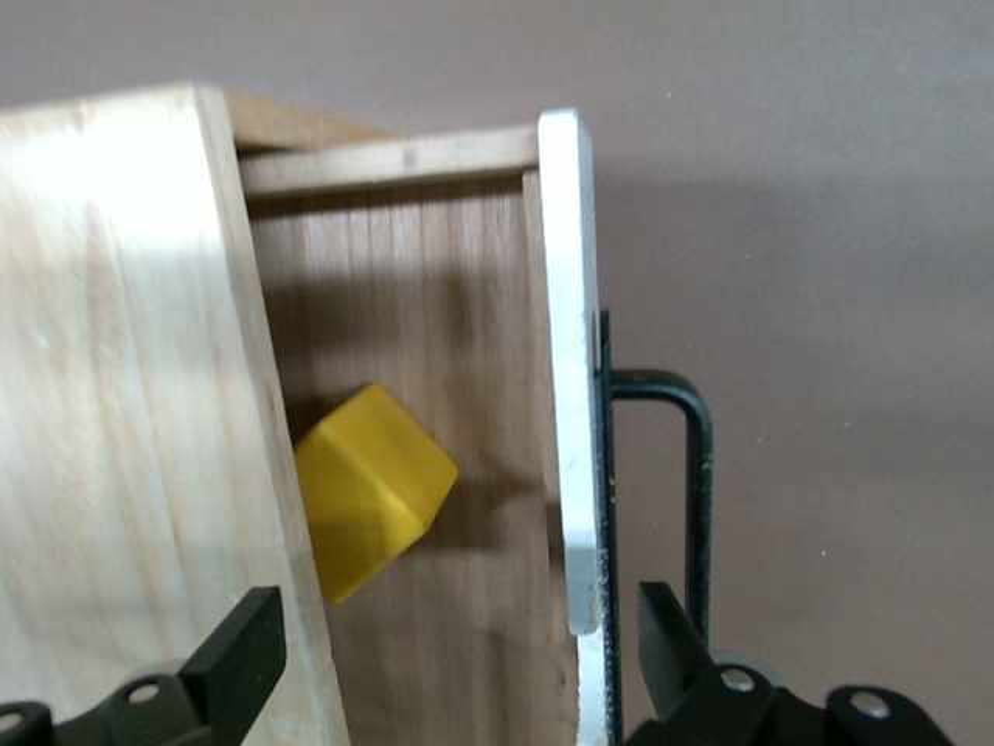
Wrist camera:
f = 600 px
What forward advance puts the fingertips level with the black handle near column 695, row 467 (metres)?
0.018 metres.
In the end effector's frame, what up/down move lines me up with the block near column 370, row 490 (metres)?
0.023 metres up.
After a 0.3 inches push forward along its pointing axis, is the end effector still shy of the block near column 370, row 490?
Yes.
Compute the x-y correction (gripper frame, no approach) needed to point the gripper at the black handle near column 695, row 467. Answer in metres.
0.069 metres right and 0.030 metres up.
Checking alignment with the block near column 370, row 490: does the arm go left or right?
Left.
